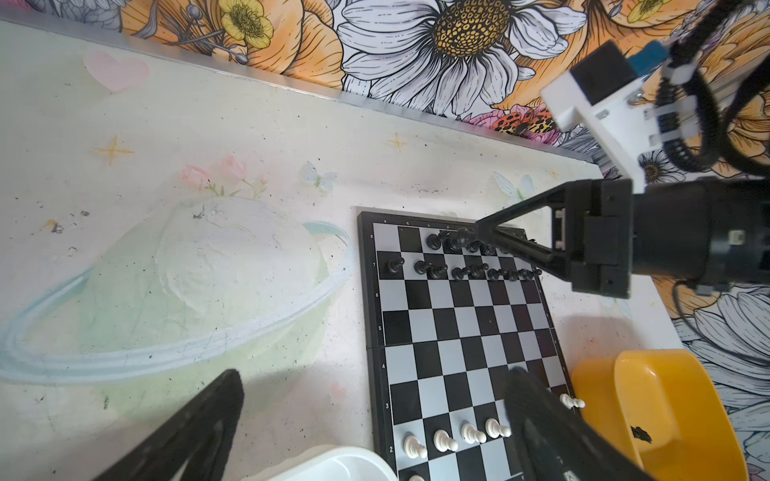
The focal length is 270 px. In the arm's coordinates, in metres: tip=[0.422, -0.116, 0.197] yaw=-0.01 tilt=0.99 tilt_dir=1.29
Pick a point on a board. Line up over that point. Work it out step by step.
Board: pixel (450, 333)
Going straight down, the gripper lands at: (295, 382)
Offset right in the picture: about 0.166 m
Offset up in the picture: about 0.046 m
Picture right, in the arm's axes = (cos(yaw), sin(yaw)) = (cos(-0.01), sin(-0.01)) = (1.000, -0.010)
Picture up, in the arm's axes = (-sin(yaw), cos(yaw)) = (0.010, 1.000)
Move = offset right * picture right + offset up * picture up = 0.166 * (1.000, -0.010) + 0.046 * (0.010, 1.000) = (0.166, 0.044) m
Goal = tip + move = (0.422, -0.116) + (0.166, 0.044) = (0.588, -0.072) m
Distance to move = sqrt(0.166^2 + 0.044^2) = 0.172 m
Already lined up (within 0.02 m)? 0.172 >= 0.02, so no
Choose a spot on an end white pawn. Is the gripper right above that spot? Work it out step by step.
End white pawn: pixel (471, 435)
Going straight down, the gripper lands at: (295, 382)
Offset right in the picture: about 0.170 m
Offset up in the picture: about -0.044 m
Picture right, in the arm's axes = (cos(yaw), sin(yaw)) = (cos(-0.01), sin(-0.01)) = (1.000, -0.010)
Picture up, in the arm's axes = (-sin(yaw), cos(yaw)) = (0.010, 1.000)
Move = offset right * picture right + offset up * picture up = 0.170 * (1.000, -0.010) + (-0.044) * (0.010, 1.000) = (0.170, -0.046) m
Goal = tip + move = (0.422, -0.116) + (0.170, -0.046) = (0.592, -0.162) m
Distance to move = sqrt(0.170^2 + (-0.046)^2) = 0.176 m
Lined up (within 0.02 m)? 0.176 >= 0.02, so no
